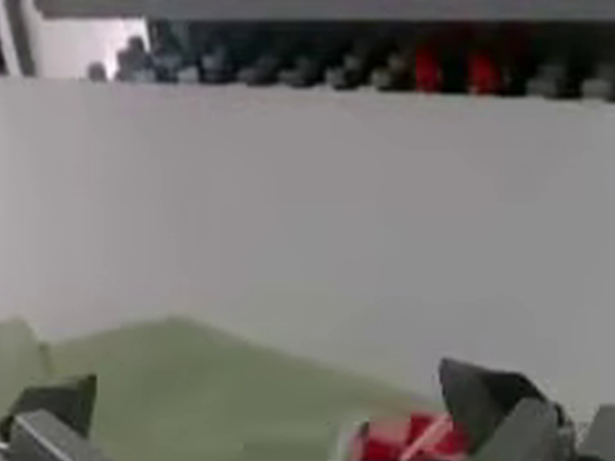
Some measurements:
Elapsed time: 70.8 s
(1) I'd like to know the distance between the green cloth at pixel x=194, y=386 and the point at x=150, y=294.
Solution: Approx. 8.1 centimetres.
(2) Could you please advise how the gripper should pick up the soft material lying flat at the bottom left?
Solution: Pinch a raised fold gently.
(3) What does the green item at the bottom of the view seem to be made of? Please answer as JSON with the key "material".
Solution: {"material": "fabric"}
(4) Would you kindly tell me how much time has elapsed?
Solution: The elapsed time is 70.8 seconds.
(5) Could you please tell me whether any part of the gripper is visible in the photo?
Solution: Yes, it is.
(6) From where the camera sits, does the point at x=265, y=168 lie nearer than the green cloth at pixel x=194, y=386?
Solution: No.
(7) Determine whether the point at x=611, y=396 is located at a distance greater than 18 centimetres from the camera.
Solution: Yes.
